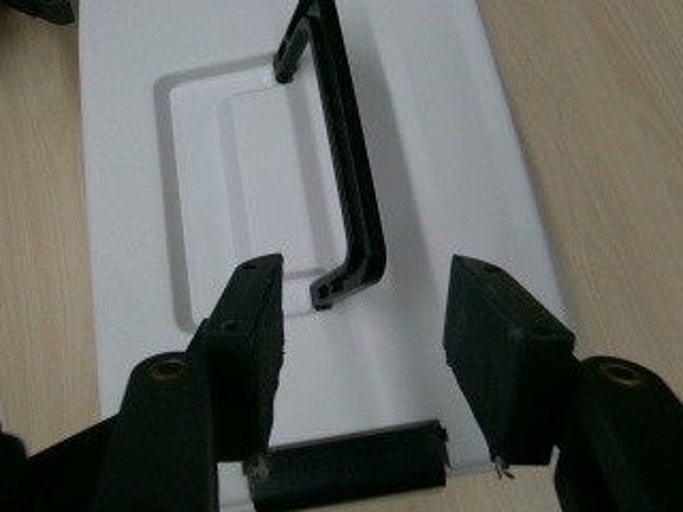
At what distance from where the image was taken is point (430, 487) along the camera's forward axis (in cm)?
16.2

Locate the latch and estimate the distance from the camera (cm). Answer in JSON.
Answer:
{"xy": [348, 468], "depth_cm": 16.0}

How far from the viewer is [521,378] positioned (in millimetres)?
72

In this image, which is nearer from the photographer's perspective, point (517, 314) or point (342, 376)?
point (517, 314)

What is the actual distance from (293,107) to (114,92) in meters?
0.078

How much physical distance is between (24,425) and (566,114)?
43.9 cm

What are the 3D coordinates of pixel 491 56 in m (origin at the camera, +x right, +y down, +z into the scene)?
(0.060, -0.080, 0.189)

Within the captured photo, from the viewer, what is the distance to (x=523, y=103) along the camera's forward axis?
345 millimetres

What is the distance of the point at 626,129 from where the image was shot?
1.111 ft

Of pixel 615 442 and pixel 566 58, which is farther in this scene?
pixel 566 58

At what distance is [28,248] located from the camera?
12.99 inches

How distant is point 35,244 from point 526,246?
33.3 centimetres

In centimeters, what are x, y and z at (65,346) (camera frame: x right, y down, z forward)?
(-19.4, 6.4, 31.5)

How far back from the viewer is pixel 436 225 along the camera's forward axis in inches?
6.97

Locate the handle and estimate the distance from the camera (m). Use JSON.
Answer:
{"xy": [348, 250], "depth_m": 0.146}

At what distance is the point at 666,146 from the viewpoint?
0.335 m

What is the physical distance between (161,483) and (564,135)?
35.8cm

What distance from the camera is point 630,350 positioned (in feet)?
1.012

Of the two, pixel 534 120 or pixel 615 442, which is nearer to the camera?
pixel 615 442
